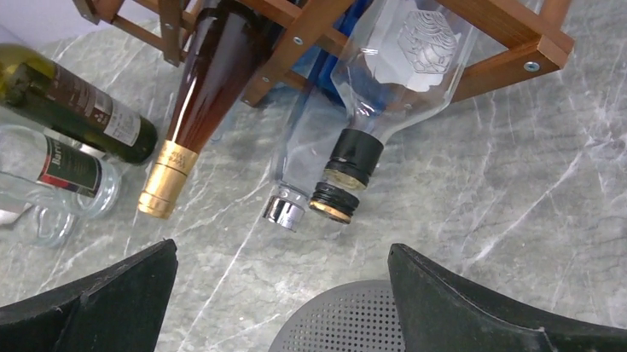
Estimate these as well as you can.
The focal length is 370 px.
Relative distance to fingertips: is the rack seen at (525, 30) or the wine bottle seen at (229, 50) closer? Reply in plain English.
I'd say the rack.

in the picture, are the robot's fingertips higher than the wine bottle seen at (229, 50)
No.

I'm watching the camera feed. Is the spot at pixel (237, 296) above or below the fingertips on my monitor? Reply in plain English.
In the image, the spot at pixel (237, 296) is below the fingertips.

